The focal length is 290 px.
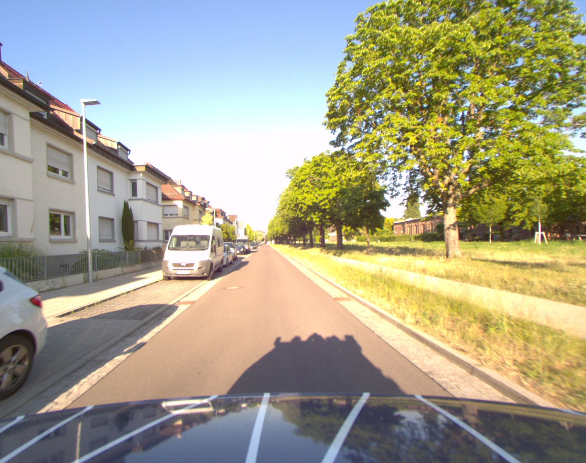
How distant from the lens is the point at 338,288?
35.3 feet

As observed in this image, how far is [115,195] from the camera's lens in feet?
61.8

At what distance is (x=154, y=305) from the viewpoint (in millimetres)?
7873

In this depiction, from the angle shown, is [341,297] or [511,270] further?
[511,270]

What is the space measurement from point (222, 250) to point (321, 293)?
753 cm

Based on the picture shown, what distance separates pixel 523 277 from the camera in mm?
10084

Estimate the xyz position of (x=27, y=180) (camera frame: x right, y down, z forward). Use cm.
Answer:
(-1014, -195, 1042)

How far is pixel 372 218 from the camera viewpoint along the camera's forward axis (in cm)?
2250

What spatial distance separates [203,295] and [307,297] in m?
3.43

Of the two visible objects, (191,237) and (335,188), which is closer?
(191,237)

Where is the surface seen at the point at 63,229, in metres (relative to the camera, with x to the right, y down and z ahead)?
(-11.67, -0.12, 13.92)

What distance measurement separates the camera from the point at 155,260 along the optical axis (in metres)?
20.3

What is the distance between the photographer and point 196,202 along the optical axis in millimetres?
42758

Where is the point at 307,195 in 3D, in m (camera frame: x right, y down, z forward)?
(1.31, -3.68, 31.49)

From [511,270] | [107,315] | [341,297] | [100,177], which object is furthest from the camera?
[100,177]

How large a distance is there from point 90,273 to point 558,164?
17.7 meters

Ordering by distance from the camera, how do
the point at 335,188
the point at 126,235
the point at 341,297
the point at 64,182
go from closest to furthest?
the point at 341,297 < the point at 64,182 < the point at 126,235 < the point at 335,188

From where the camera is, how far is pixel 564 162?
37.8 feet

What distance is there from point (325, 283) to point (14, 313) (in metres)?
10.1

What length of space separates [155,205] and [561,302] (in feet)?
79.0

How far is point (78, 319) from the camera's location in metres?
6.33

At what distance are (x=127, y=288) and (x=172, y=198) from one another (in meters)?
26.3

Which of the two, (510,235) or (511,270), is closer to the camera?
(511,270)
